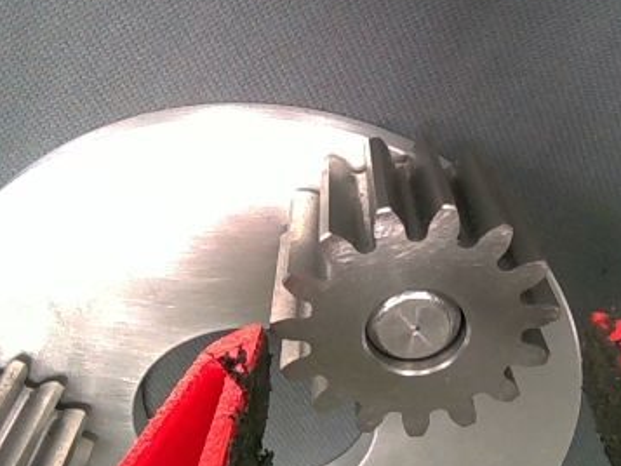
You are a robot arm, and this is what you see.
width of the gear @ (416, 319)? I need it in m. 0.040
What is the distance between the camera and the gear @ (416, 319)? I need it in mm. 95
